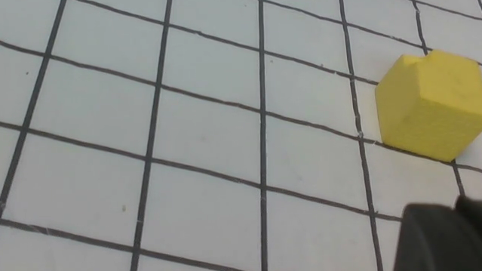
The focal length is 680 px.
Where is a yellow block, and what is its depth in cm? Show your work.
Location: (432, 106)
Opposite edges: (419, 154), (449, 53)
Apparent size = sqrt((449 - 419)^2 + (154 - 53)^2) = 105 px
Physical size: about 4.8 cm
Distance from the camera = focal length * physical size / apparent size = 680 * 4.8 / 105 = 31.1 cm
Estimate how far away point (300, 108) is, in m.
0.308
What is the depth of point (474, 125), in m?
0.294
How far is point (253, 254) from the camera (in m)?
0.247
